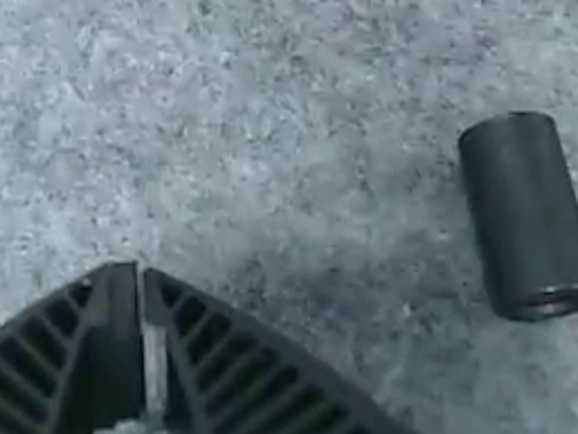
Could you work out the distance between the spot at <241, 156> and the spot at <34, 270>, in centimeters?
4.5 cm
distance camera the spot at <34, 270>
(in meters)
It's roughly 0.183 m from the lens.
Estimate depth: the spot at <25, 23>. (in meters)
It's roughly 0.202 m from the lens.
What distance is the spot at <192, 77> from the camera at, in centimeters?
That's 20.2 cm.
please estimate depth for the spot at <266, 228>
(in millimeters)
Depth: 192 mm.
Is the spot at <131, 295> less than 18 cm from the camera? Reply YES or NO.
YES
